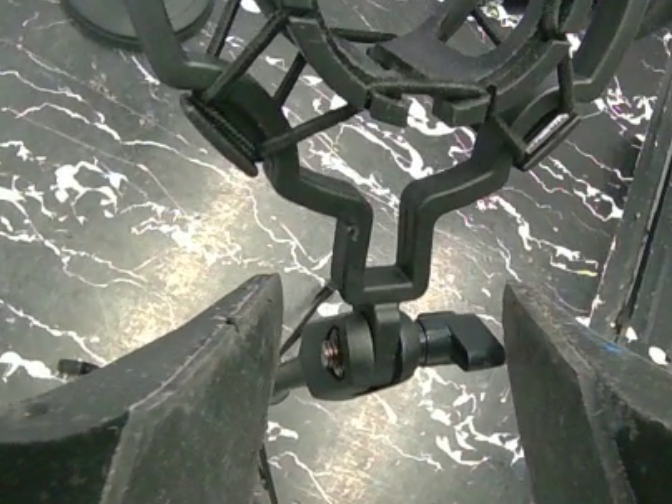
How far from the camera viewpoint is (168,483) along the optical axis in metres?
0.082

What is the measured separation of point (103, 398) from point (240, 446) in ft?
0.129

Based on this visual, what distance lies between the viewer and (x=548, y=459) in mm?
105

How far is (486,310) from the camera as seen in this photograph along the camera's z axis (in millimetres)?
490

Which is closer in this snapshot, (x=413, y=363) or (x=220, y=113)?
(x=220, y=113)

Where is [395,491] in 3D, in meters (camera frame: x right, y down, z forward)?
(0.040, 0.160, 0.442)

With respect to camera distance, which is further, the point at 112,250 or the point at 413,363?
the point at 112,250

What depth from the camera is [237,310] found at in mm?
121

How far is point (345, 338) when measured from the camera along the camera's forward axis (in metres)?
0.139

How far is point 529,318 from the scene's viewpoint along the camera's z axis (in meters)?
0.119

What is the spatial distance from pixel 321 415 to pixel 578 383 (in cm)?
36.9

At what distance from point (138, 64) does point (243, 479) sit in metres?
0.414

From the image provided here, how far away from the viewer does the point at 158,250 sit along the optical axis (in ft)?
1.458

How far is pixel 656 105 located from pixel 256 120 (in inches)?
22.88

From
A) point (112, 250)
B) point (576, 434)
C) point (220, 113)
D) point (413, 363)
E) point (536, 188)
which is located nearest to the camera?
point (576, 434)

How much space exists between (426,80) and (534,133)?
0.032 meters

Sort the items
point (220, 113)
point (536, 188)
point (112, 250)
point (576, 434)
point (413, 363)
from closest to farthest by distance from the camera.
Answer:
point (576, 434) → point (220, 113) → point (413, 363) → point (112, 250) → point (536, 188)

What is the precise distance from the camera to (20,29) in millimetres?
460

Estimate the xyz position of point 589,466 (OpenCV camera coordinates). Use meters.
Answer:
(0.033, 0.028, 0.083)

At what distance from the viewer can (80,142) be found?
45.0 cm

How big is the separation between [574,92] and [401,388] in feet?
1.175

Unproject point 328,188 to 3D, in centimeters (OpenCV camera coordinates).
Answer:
(-0.1, -1.2, 12.4)

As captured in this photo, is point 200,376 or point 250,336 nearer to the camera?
point 200,376
